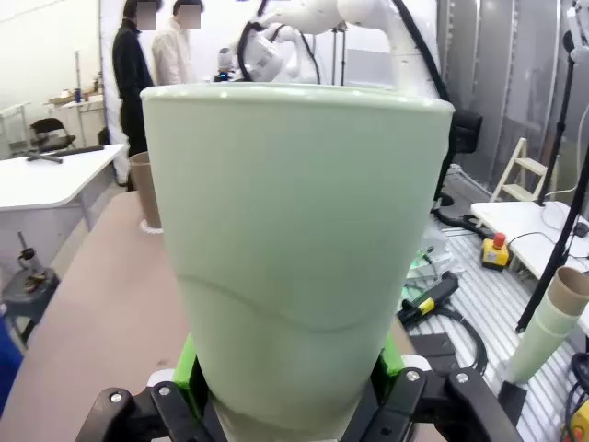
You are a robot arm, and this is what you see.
Camera-to-spot at (61,403) range (cm)? Answer in JSON. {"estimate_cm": 32.7}
Camera-to-spot at (14,253) range (cm)? Answer in JSON. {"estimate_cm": 137.3}
Camera-to-spot at (445,354) range (cm)? Answer in JSON. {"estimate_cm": 58.8}
Camera-to-spot at (53,27) range (cm)? Answer in JSON. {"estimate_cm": 279.4}
